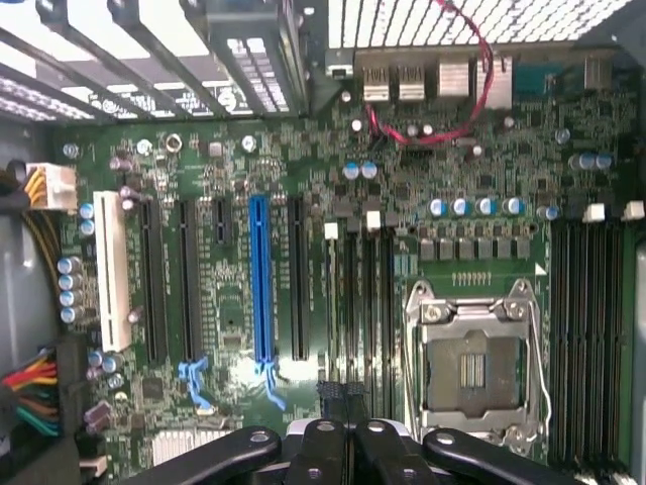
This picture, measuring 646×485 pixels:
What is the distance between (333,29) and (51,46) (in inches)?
3.97

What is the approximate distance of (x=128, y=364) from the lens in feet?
0.750

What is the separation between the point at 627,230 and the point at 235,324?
0.224 metres

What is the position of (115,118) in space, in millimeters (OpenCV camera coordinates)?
(-111, -69, 212)

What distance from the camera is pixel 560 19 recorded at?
158 millimetres

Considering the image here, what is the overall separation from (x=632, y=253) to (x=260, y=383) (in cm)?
22.2

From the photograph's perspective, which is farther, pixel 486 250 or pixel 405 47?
pixel 486 250

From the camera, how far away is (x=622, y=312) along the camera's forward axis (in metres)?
0.220

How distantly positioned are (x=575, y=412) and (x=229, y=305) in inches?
8.06

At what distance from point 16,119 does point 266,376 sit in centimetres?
18.5

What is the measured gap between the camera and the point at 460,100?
0.196m

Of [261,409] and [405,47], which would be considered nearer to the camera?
[405,47]

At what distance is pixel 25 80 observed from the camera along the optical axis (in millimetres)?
153

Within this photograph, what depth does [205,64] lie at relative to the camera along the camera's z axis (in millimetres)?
145

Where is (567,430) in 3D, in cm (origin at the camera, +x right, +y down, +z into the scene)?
(14.0, 10.4, 22.4)

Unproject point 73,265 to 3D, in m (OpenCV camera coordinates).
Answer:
(-0.139, 0.010, 0.219)

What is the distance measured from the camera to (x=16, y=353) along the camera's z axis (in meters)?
0.201

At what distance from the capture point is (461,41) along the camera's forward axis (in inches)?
6.92

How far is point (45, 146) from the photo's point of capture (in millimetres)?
219

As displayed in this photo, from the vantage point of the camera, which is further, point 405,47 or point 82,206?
point 82,206
